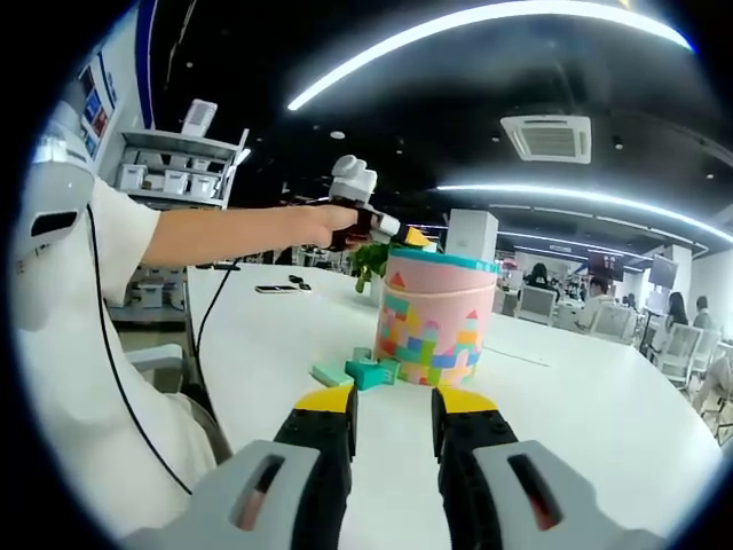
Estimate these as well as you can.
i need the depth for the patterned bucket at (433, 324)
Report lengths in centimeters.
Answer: 34.1 cm
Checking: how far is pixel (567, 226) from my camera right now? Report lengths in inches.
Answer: 179.0 in
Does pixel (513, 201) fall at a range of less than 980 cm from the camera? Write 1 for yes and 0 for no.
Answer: 1
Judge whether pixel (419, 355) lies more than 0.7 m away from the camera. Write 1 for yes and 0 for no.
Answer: 0
